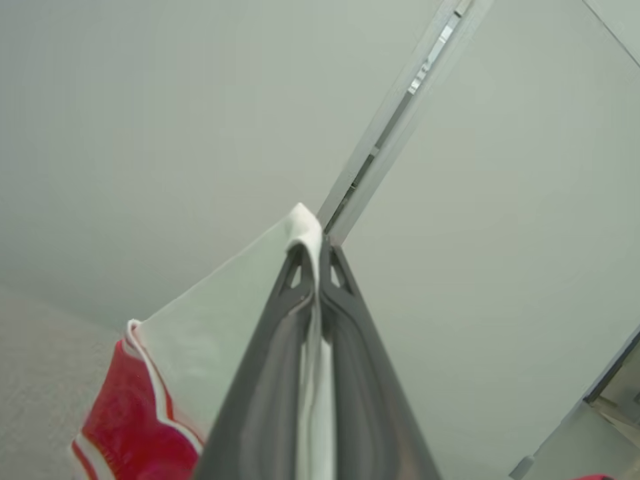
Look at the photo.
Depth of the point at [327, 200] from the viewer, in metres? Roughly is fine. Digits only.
0.66
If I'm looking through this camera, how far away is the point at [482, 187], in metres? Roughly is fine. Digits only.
0.72
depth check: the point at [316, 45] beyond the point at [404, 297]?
No
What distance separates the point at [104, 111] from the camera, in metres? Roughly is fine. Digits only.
0.54
